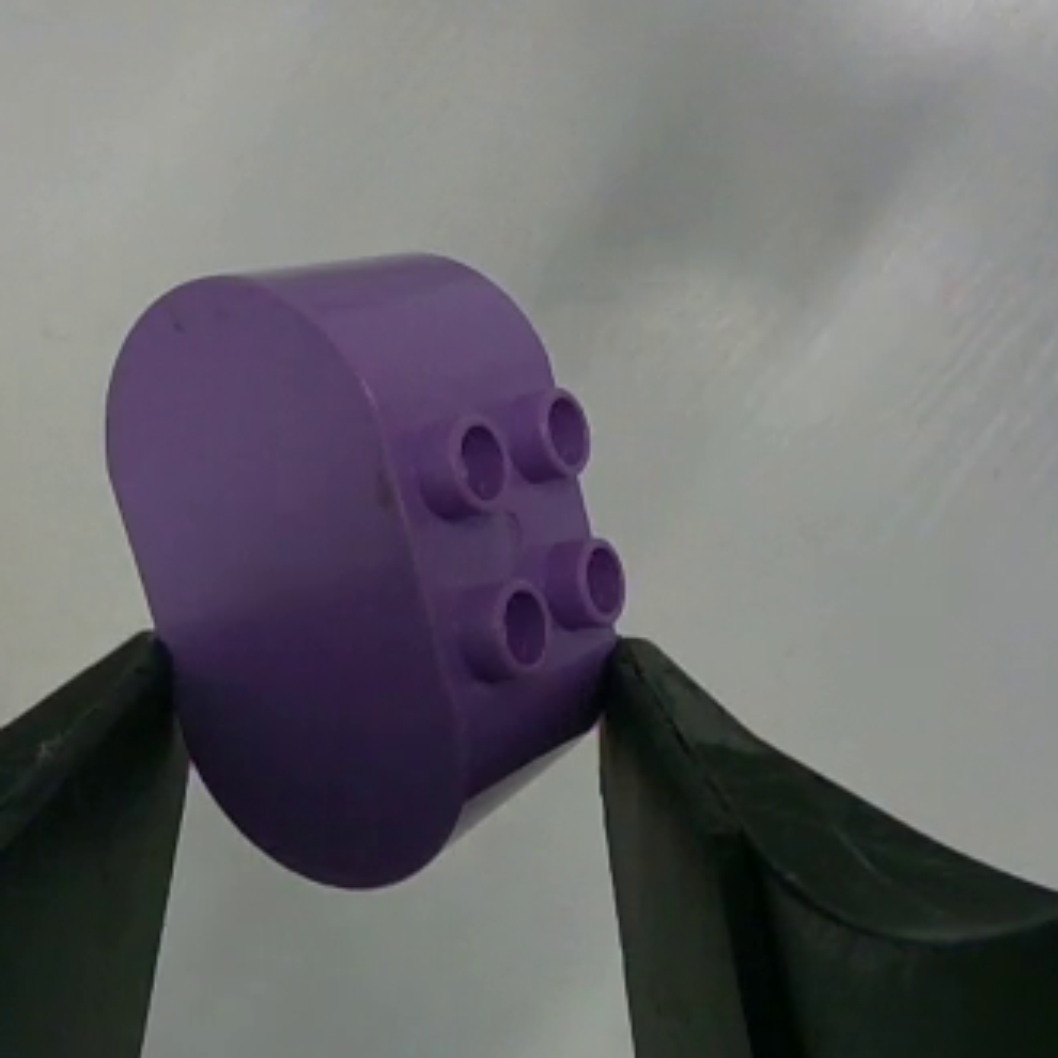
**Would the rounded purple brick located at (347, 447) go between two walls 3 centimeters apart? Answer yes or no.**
No.

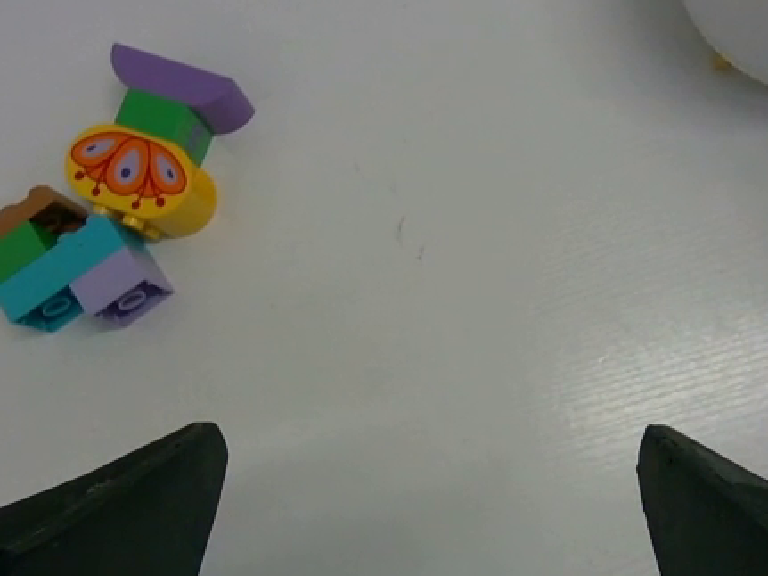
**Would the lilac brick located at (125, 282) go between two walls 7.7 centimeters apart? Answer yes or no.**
Yes.

